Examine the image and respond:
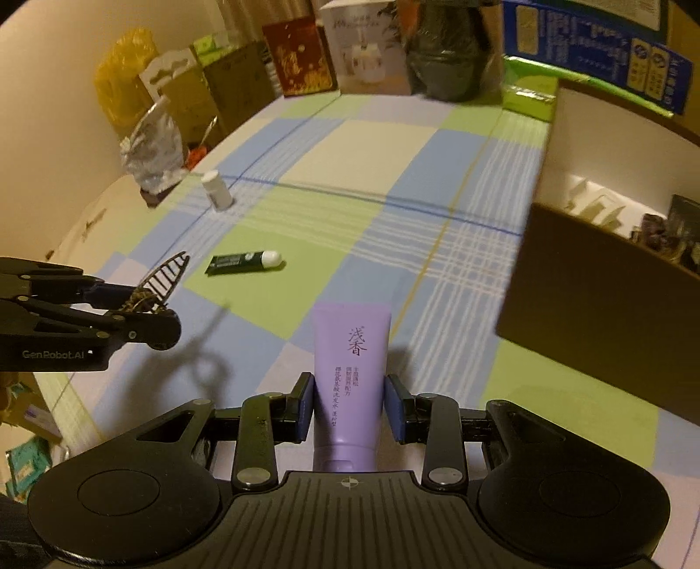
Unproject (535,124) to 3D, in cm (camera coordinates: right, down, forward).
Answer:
(27.0, -25.8, 36.4)

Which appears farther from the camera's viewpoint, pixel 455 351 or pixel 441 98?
pixel 441 98

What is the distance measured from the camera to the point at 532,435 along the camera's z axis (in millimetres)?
72

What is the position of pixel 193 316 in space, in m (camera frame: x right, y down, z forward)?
(-0.142, 0.012, 0.278)

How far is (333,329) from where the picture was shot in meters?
0.132

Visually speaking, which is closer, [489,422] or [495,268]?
[489,422]

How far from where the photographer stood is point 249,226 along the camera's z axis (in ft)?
1.115

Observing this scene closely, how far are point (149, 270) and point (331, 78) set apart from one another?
46.1 cm

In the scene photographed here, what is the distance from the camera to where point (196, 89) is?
2.917 ft

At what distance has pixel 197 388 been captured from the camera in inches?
9.21

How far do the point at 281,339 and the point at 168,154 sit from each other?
108.6 cm

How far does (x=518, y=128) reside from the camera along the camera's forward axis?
362 millimetres

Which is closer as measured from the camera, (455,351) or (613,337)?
(613,337)

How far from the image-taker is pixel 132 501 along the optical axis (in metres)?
0.042

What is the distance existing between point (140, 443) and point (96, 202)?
5.757 feet

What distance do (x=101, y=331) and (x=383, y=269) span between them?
211mm

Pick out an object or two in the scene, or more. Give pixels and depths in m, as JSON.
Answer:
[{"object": "small white bottle", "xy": [215, 189], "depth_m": 0.349}, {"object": "white cap", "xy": [271, 259], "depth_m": 0.283}, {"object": "brown cardboard box", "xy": [604, 284], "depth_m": 0.124}, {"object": "foil bag", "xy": [153, 144], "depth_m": 0.915}, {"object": "purple tube", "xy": [350, 371], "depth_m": 0.127}]

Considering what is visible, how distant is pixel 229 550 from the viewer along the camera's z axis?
0.121ft
